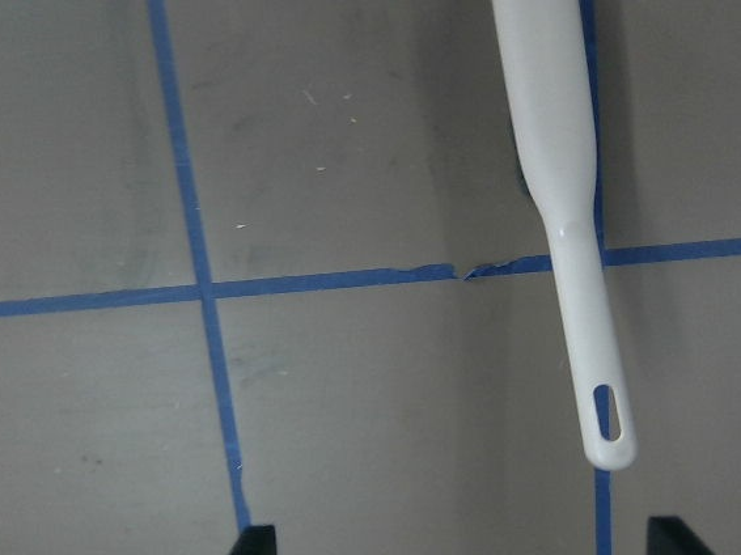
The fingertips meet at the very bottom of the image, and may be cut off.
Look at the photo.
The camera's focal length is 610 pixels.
Prompt: Robot, is the brush handle @ (538, 32) under 60 centimeters from your finger tips?
Response: Yes

